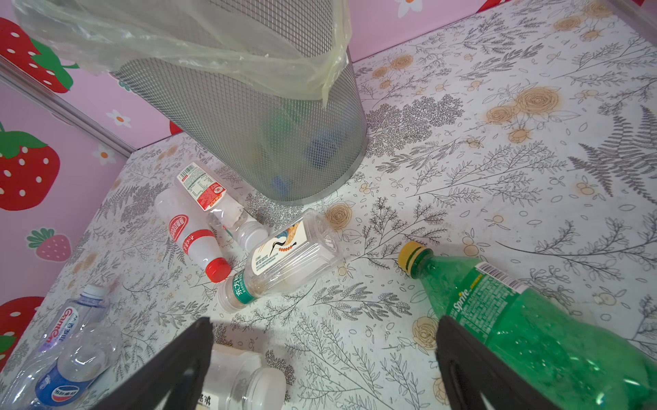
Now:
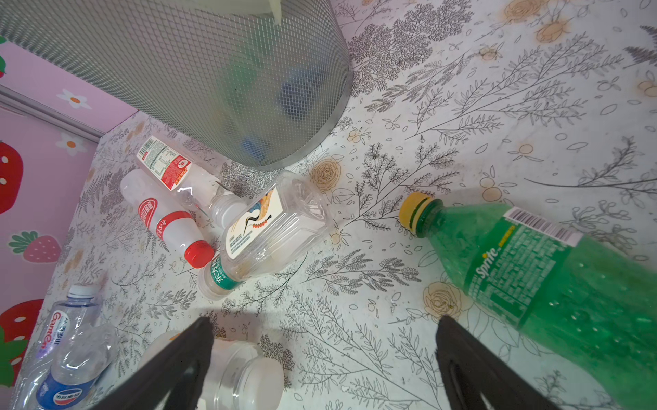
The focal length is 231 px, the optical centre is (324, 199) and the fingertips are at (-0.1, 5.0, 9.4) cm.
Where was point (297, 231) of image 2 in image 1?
[315, 258]
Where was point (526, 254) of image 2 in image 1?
[488, 295]
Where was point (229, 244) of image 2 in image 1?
[255, 262]
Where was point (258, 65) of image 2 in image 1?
[295, 121]
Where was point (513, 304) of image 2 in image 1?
[478, 332]
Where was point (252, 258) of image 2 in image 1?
[269, 279]
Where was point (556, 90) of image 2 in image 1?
[521, 178]
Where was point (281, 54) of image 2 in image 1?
[314, 116]
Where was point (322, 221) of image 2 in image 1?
[333, 254]
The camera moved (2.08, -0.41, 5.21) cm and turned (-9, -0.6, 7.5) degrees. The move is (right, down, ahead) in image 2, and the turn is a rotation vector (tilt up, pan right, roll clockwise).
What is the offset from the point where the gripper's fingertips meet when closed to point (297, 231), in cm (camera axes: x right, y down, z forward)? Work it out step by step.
Match in image 1: (315, 258)
Lens distortion: small
Without the rotation = (315, 258) rotated by (9, 0.6, -7.5) degrees = (323, 221)
Shift in x = 323 − 297 = 26 px
Pixels from centre = 323 − 324 = -1 px
Depth = (focal length × move right − pixels from centre × move ahead) ÷ shift = (231 × 2.08 − (-1) × 5.21) ÷ 26 = (480.48 − (-5.21)) ÷ 26 = 485.69 ÷ 26 = 18.7 cm
Right of the camera ≈ -2.2 cm
Down from the camera ≈ 2.4 cm
Offset = (right, down, depth) − fingertips = (-2.2, 2.4, 18.7) − (-0.1, 5.0, 9.4) = (-2.1, -2.6, 9.3) cm
Would the fingertips close on that exact spot? no
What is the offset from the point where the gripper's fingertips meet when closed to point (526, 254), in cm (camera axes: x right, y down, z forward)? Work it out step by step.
Match in image 1: (488, 295)
Lens distortion: small
Without the rotation = (488, 295) rotated by (9, 0.6, -7.5) degrees = (493, 234)
Shift in x = 493 − 526 = -33 px
Pixels from centre = 493 − 324 = 169 px
Depth = (focal length × move right − pixels from centre × move ahead) ÷ shift = (231 × 2.08 − 169 × 5.21) ÷ (-33) = (480.48 − 880.49) ÷ (-33) = -400.01 ÷ (-33) = 12.1 cm
Right of the camera ≈ 10.6 cm
Down from the camera ≈ 2.7 cm
Offset = (right, down, depth) − fingertips = (10.6, 2.7, 12.1) − (-0.1, 5.0, 9.4) = (10.7, -2.3, 2.7) cm
Would the fingertips close on that exact spot? no
